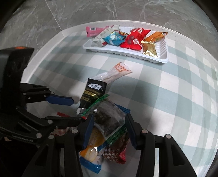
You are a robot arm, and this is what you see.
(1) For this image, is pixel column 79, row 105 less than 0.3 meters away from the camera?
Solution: yep
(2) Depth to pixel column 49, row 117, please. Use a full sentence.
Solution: The scene depth at pixel column 49, row 117 is 0.091 meters.
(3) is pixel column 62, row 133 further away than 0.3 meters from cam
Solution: nope
